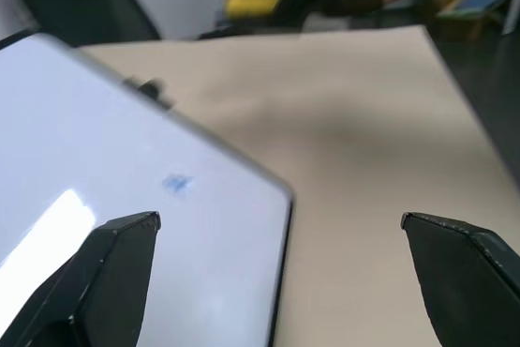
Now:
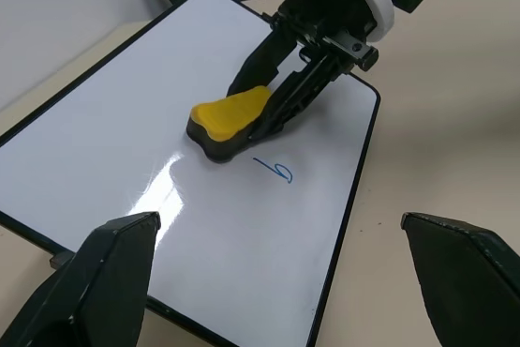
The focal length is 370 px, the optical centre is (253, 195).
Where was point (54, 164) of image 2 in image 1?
out of view
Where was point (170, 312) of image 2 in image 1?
out of view
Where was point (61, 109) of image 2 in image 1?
out of view
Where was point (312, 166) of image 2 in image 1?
out of view
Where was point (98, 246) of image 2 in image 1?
on the gripper
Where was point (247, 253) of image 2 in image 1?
out of view
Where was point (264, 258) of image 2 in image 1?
out of view
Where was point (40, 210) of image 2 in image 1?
out of view
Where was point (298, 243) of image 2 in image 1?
out of view
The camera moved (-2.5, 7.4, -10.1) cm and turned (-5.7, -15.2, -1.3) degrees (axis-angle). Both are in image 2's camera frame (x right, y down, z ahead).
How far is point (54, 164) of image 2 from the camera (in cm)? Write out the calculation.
Match in image 1: out of view, so can't triangulate
Estimated depth ≈ 20.0 cm
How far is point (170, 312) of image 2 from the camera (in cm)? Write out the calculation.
Match in image 1: out of view, so can't triangulate
Estimated depth ≈ 18.2 cm
